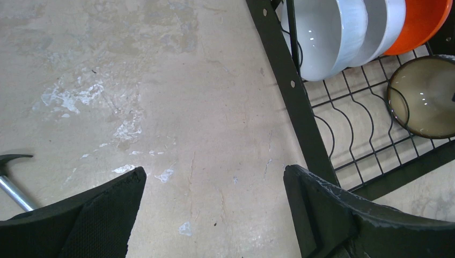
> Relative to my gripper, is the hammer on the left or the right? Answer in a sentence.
For the hammer, it's left.
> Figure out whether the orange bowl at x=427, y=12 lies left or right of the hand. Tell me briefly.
Easy: right.
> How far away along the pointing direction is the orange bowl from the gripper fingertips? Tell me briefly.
Close to 23.7 cm.
